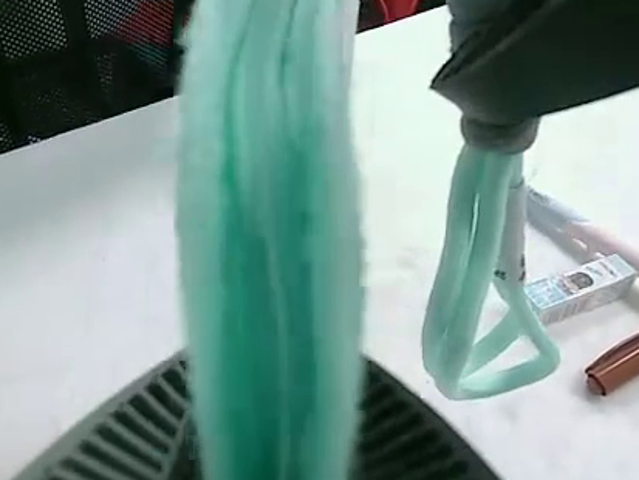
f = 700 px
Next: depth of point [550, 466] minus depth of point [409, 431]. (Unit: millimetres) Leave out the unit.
183

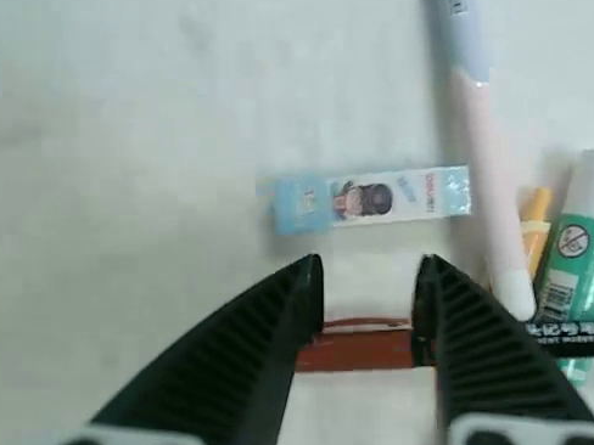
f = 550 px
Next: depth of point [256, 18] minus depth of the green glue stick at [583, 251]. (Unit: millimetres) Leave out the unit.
28

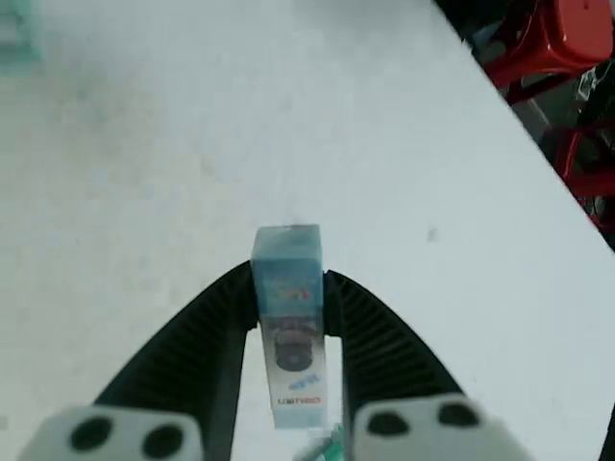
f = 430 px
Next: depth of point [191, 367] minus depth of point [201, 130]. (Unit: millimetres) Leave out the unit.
-192

